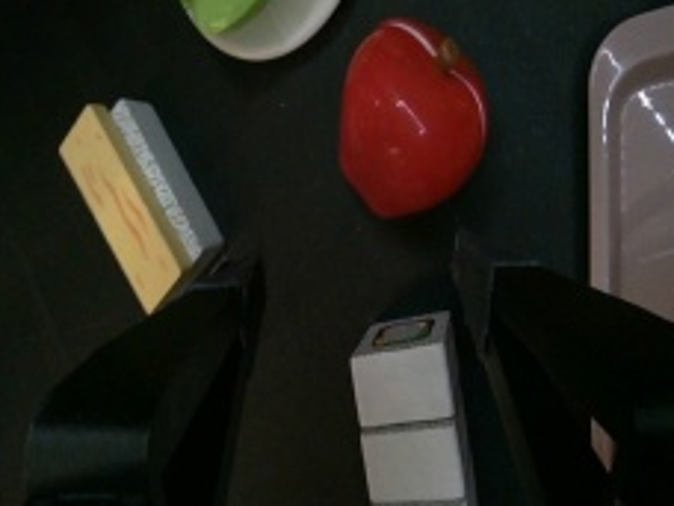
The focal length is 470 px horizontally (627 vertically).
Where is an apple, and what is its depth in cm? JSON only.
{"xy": [415, 108], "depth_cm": 18.2}
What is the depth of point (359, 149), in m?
0.195
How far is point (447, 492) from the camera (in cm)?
18.9
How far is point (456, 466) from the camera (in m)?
0.188
